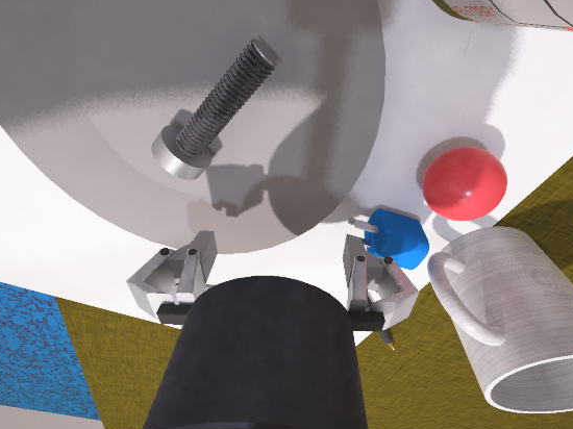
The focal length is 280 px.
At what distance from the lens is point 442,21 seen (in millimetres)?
133

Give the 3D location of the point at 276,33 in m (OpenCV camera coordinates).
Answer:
(-0.004, -0.088, 0.140)

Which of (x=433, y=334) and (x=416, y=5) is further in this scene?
(x=433, y=334)

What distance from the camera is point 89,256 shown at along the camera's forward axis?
0.846ft

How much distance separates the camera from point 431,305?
0.258 m

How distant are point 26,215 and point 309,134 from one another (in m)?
0.236

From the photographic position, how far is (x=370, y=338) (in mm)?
301

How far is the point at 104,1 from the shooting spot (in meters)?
0.141

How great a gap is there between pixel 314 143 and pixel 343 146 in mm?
17

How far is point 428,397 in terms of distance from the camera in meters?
0.377

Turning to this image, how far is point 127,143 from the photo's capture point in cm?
18.3

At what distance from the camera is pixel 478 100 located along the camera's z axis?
151 mm

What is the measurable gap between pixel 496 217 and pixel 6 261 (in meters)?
0.420

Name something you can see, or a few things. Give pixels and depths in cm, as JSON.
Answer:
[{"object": "charger", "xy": [394, 237], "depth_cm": 17.1}, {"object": "bolt", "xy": [213, 115], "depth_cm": 14.5}, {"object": "mug", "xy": [528, 326], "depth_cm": 14.1}, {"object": "ball", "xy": [465, 183], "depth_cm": 13.9}, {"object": "plate", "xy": [153, 69], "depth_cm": 15.6}]

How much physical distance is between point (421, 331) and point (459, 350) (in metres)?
0.062

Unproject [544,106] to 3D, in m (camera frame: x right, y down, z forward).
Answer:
(0.143, -0.060, 0.149)

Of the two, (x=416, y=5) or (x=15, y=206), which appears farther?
(x=15, y=206)

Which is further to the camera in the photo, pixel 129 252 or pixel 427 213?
pixel 129 252
